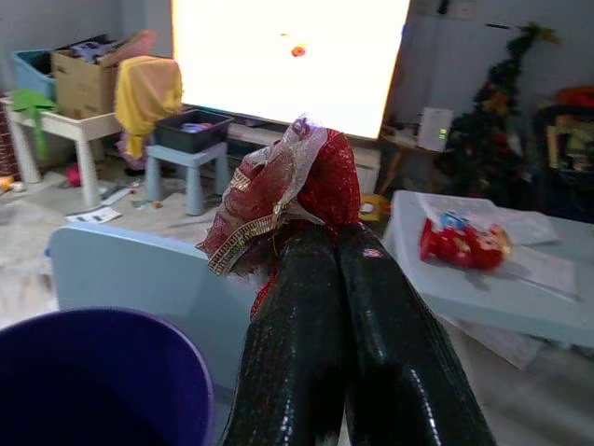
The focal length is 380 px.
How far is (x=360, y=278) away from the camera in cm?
6.5

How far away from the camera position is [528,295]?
2.673 ft

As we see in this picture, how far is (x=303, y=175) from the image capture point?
0.094 metres

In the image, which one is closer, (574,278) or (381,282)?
(381,282)

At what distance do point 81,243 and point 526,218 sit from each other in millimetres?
1102

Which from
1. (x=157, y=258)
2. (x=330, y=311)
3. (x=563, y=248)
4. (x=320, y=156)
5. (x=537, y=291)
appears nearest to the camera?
(x=330, y=311)

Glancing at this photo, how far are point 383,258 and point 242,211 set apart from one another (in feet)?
0.152

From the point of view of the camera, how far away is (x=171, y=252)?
1.616 ft

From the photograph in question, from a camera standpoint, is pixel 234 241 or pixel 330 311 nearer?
pixel 330 311

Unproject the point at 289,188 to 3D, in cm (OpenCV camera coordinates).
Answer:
(-0.2, -0.9, 9.4)

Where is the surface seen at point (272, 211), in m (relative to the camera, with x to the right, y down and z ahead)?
(-0.006, -0.003, 0.098)

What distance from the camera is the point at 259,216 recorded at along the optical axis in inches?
3.95

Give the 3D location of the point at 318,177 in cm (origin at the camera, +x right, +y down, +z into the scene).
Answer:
(0.5, -1.2, 9.6)

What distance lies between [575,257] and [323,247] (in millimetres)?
1131

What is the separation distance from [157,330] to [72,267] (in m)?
0.185

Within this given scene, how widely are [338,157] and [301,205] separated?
0.016m

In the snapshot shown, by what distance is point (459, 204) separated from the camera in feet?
3.716

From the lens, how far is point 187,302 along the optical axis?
0.511 meters

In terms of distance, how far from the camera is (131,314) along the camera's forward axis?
451 mm

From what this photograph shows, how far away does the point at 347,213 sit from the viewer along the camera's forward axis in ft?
0.318

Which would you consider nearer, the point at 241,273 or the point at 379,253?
the point at 379,253

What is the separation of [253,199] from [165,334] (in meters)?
0.395

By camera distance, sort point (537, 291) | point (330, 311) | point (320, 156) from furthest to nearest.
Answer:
point (537, 291) → point (320, 156) → point (330, 311)
